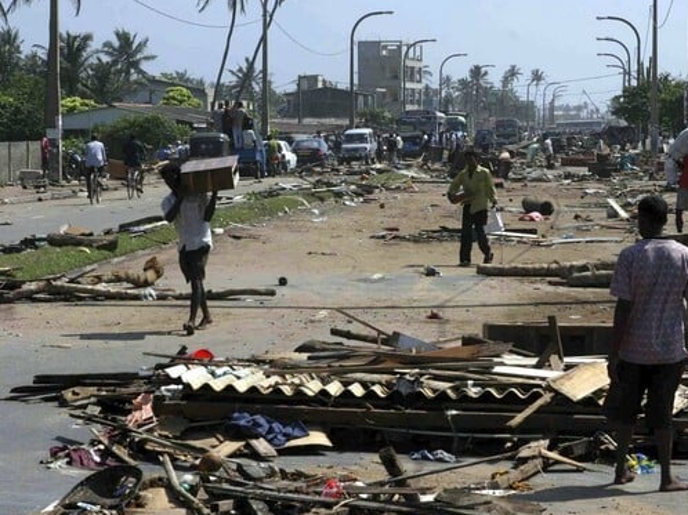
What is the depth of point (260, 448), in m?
9.109
